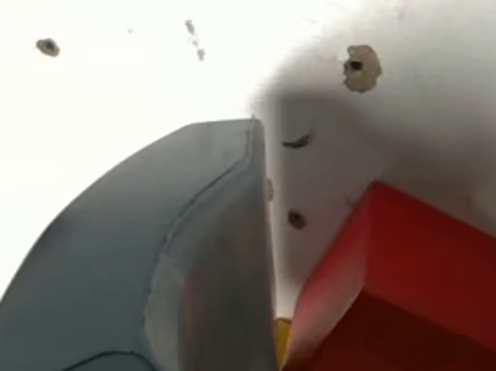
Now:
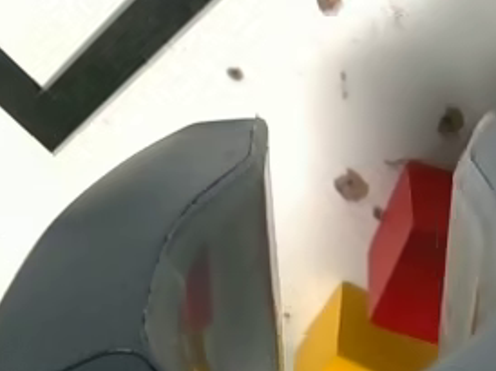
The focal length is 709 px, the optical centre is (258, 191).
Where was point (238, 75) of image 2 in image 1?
[52, 48]
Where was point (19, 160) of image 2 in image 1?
out of view
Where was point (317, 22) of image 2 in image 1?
out of view
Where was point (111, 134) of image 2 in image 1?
out of view
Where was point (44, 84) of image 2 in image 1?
out of view
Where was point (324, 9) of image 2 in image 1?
out of view
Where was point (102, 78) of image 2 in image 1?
out of view
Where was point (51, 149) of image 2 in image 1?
out of view
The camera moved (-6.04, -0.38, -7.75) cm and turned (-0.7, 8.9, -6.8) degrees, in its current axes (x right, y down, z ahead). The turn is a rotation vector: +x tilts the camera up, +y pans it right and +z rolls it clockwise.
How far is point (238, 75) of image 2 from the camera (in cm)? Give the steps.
Same point in image 1: (52, 48)
Lens distortion: small
Corrected for the turn = (52, 48) rotated by (0.7, -8.9, 6.8) degrees = (-54, -1)
Disparity in x = -54 - 238 = -292 px
Pixels from centre = -54 - 258 = -312 px
Depth = (focal length × move right - pixels from centre × move ahead) / disparity = (709 × (-6.04) - (-312) × (-7.75)) / (-292) = (-4282.36 - 2418) / (-292) = -6700.36 / (-292) = 22.9 cm
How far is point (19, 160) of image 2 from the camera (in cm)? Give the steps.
Same point in image 1: out of view, so can't triangulate
Estimated depth ≈ 25.9 cm
